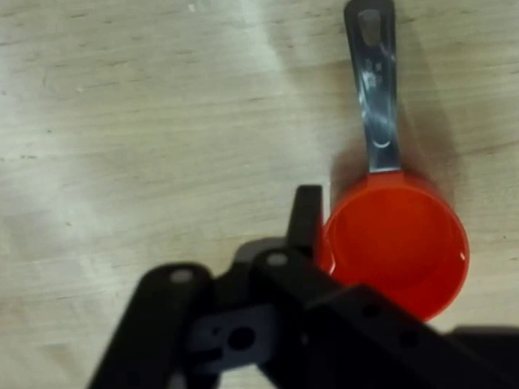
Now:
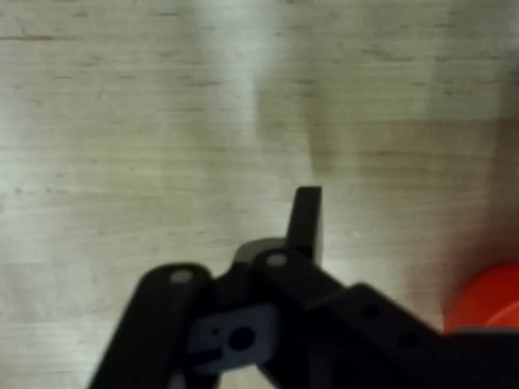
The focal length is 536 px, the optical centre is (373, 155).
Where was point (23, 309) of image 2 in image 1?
[24, 250]
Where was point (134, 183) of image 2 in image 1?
[82, 144]
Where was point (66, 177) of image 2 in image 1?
[34, 145]
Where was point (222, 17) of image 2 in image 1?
[116, 13]
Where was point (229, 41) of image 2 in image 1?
[124, 29]
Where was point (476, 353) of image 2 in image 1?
on the gripper
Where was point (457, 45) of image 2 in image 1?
[288, 9]
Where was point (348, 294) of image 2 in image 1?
on the gripper
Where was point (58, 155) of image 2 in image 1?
[25, 129]
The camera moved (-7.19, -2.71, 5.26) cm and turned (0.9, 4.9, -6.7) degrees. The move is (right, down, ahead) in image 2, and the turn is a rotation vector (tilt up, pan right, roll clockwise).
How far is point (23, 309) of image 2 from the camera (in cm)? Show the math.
Same point in image 1: (24, 250)
Lens distortion: small
Without the rotation = (24, 250) rotated by (-0.9, -4.9, 6.7) degrees = (-56, 218)
Parallax in y = 218 - 309 = -91 px
Pixels from centre = 218 - 155 = 63 px
Depth = (focal length * move down - pixels from centre * move ahead) / parallax = (536 * (-2.71) - 63 * 5.26) / (-91) = (-1452.56 - 331.38) / (-91) = -1783.94 / (-91) = 19.6 cm
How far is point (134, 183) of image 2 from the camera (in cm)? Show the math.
Same point in image 1: (82, 144)
Lens distortion: small
Without the rotation = (82, 144) rotated by (-0.9, -4.9, 6.7) degrees = (23, 114)
Parallax in x = 23 - 134 = -111 px
Pixels from centre = 23 - 373 = -350 px
Depth = (focal length * move right - pixels from centre * move ahead) / parallax = (536 * (-7.19) - (-350) * 5.26) / (-111) = (-3853.84 - (-1841)) / (-111) = -2012.84 / (-111) = 18.1 cm
